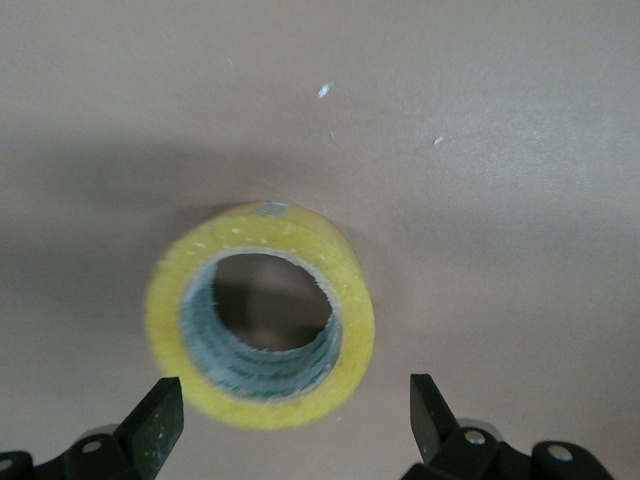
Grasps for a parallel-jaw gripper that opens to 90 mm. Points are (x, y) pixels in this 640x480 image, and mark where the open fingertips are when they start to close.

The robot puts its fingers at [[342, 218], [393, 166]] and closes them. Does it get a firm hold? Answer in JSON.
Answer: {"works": false, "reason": "misses"}

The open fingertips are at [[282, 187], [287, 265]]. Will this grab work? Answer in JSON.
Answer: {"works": true}

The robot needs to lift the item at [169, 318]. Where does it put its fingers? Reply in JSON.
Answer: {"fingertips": [[157, 256], [228, 284]]}

